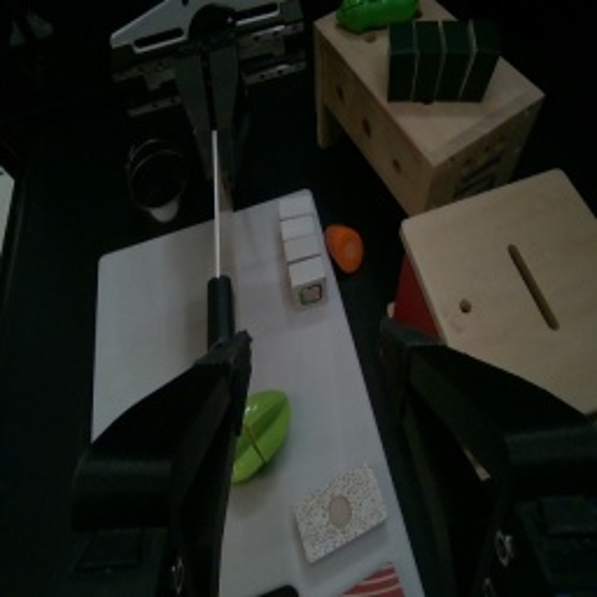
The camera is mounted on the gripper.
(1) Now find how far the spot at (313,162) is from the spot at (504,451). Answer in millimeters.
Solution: 460 millimeters
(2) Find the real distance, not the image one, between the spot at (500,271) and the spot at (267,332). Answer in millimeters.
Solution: 229 millimeters
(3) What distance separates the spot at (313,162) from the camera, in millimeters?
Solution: 501 millimeters
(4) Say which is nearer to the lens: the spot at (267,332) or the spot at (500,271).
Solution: the spot at (500,271)
